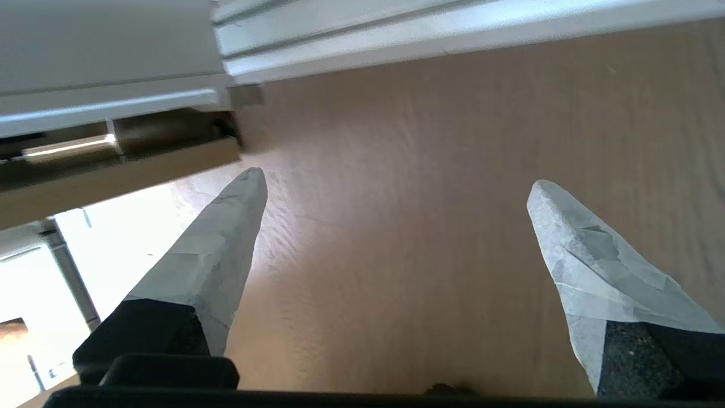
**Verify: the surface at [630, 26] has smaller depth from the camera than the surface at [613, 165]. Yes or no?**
Yes.

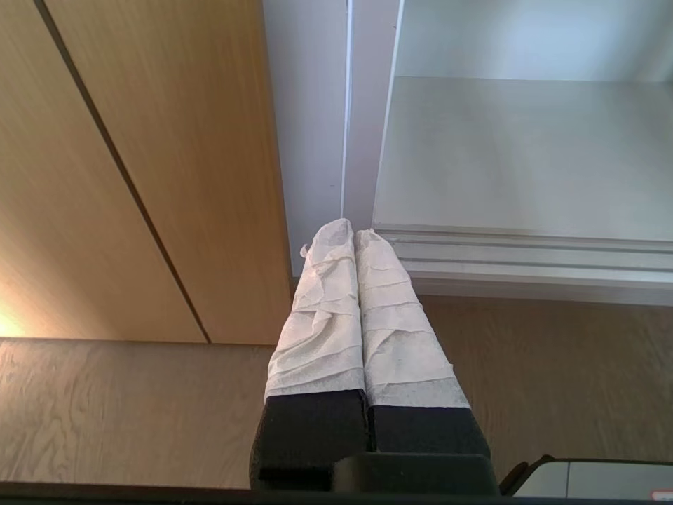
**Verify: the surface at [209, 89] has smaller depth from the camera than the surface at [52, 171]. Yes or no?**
Yes.

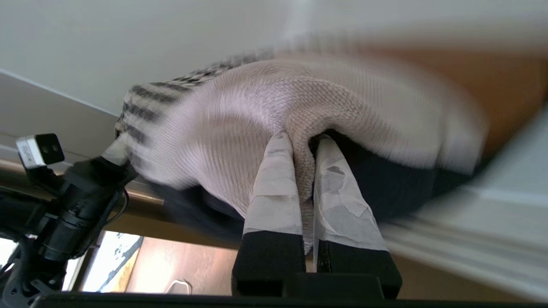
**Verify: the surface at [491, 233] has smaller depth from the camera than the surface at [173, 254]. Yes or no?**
Yes.

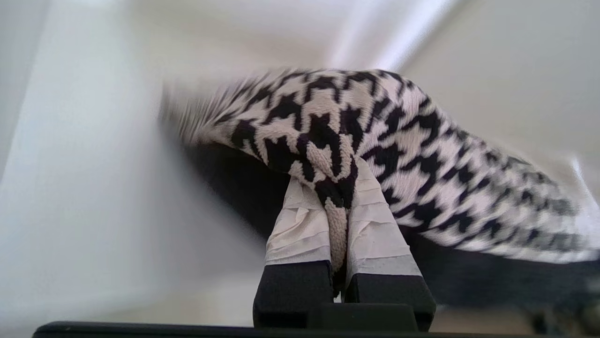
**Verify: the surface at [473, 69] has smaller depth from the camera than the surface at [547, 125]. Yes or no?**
No.

